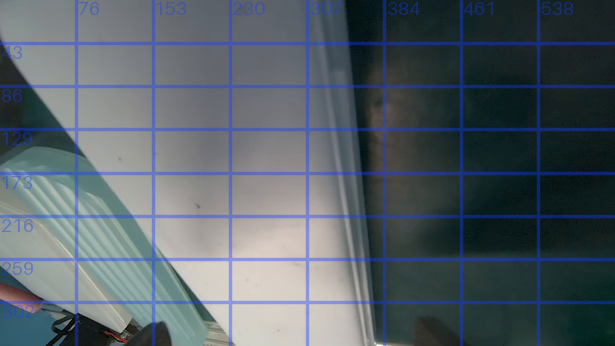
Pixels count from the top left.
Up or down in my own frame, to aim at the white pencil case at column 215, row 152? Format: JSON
{"value": "up"}

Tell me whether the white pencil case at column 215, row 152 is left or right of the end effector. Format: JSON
{"value": "left"}

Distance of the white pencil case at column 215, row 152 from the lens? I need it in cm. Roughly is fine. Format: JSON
{"value_cm": 7}

